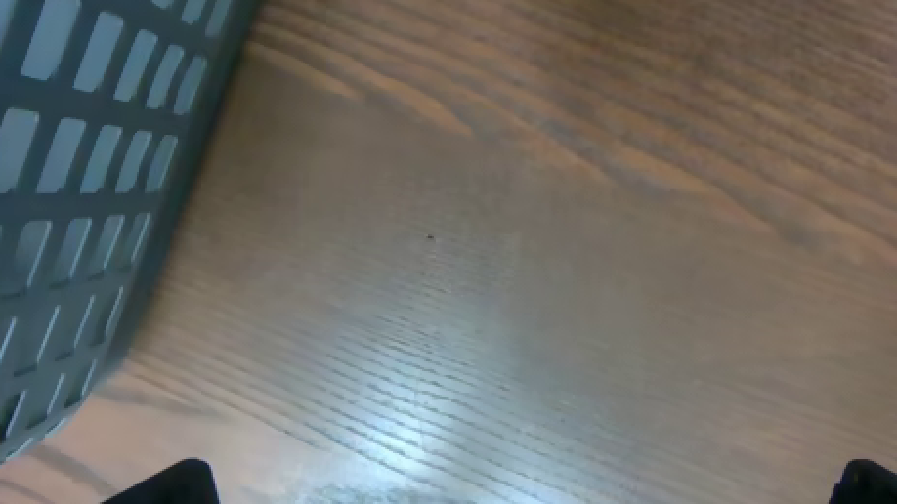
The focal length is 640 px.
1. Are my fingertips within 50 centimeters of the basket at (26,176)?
yes
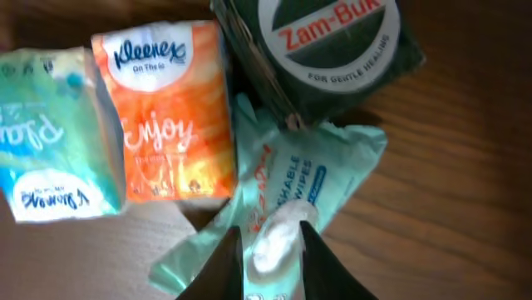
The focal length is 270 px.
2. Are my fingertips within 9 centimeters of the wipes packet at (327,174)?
yes
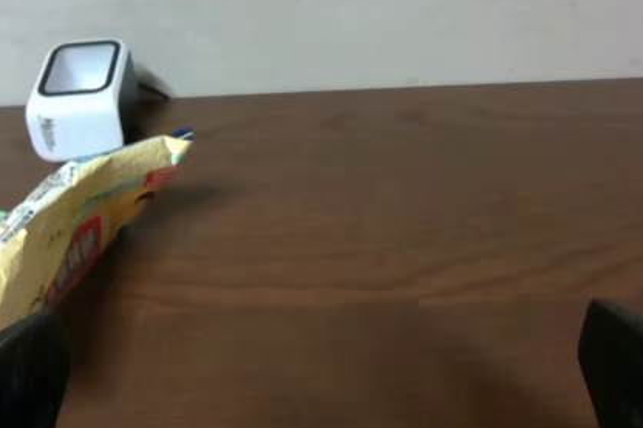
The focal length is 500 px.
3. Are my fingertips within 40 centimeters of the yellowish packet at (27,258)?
yes
